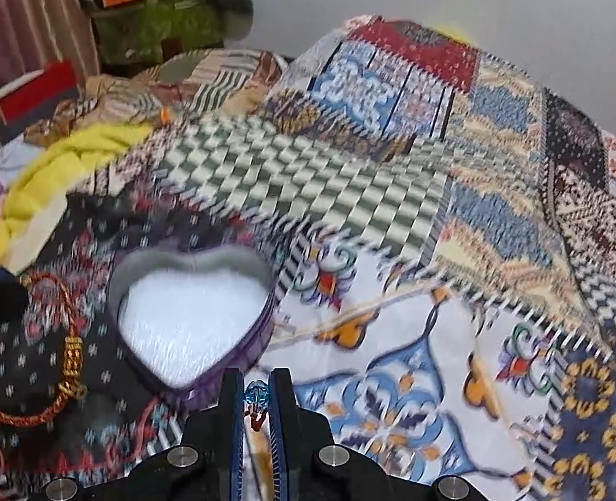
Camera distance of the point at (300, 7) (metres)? 1.400m.
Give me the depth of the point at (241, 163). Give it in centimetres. 33.0cm.
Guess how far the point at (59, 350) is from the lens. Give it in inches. 7.8in.
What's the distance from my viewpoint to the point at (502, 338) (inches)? 8.6in.
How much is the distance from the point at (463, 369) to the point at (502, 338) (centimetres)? 3.5cm.
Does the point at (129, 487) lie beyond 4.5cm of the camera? Yep.
